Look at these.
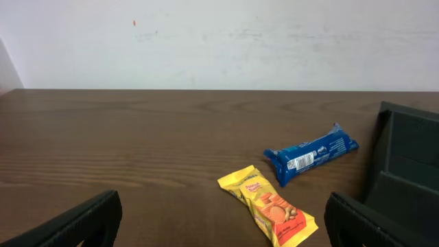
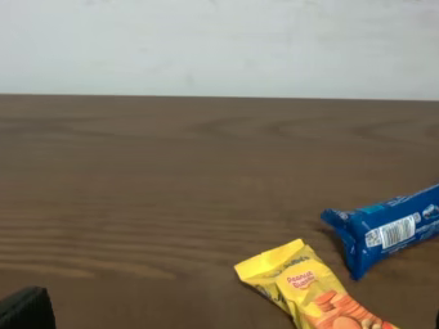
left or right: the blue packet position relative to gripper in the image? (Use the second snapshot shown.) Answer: Right
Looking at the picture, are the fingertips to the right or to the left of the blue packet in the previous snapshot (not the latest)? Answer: Left
